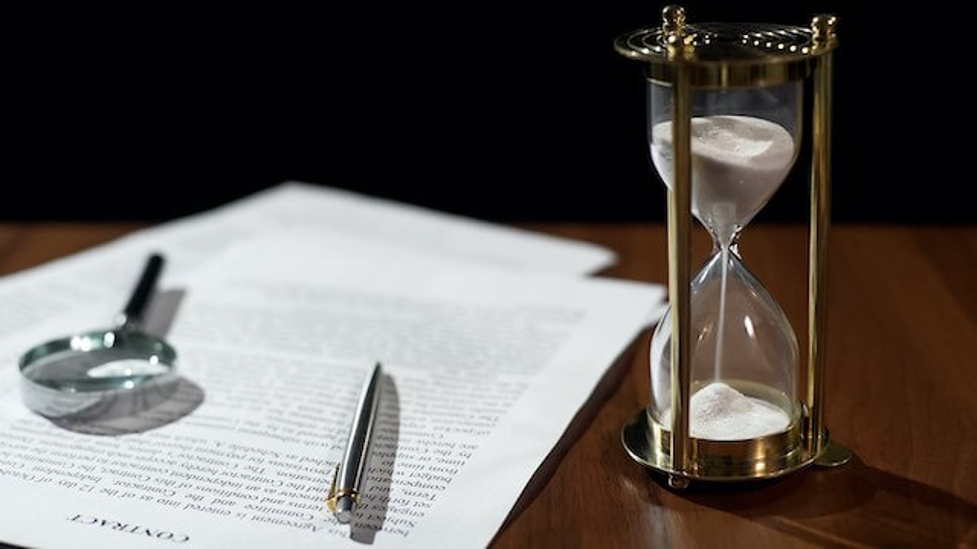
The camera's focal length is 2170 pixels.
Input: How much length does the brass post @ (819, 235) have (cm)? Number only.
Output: 15.0
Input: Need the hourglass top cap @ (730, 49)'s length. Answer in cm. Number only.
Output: 7.2
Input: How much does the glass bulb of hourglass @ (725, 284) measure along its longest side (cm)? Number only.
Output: 12.2
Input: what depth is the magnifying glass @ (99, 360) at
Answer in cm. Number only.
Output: 87.5
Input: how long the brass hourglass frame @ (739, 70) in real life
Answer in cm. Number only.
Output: 15.3
